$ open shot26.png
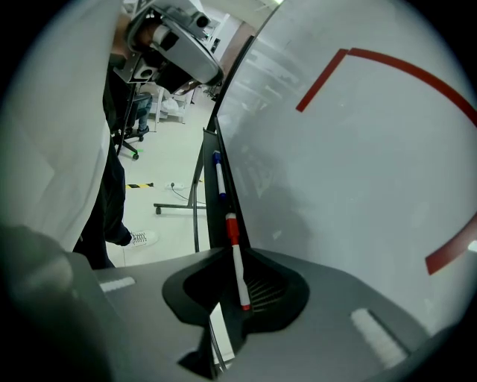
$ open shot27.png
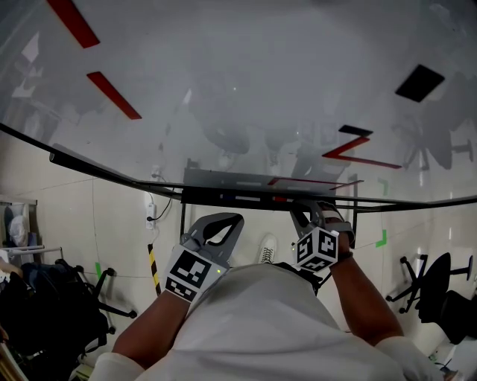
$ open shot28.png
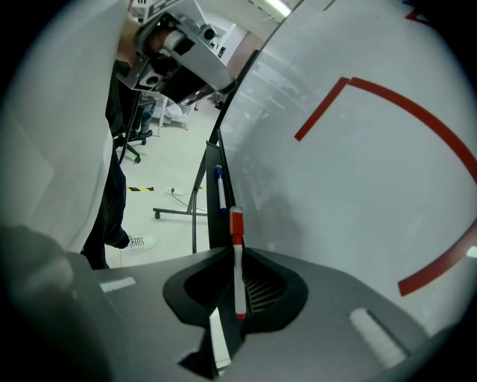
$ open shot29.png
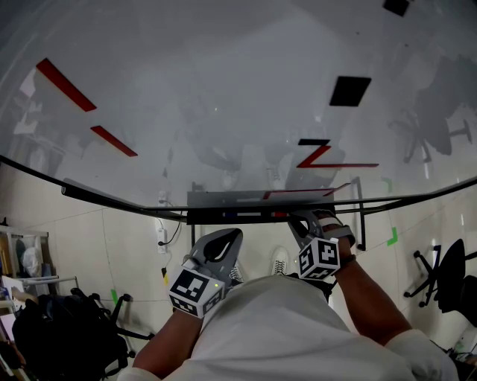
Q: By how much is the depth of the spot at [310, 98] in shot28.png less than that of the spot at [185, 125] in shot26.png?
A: 59.3 inches
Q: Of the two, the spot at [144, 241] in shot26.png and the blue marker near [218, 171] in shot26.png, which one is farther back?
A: the spot at [144, 241] in shot26.png
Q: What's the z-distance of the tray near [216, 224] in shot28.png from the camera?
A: 6.3 inches
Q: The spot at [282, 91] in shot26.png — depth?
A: 4.0 inches
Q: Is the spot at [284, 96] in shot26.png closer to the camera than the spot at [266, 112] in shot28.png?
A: yes
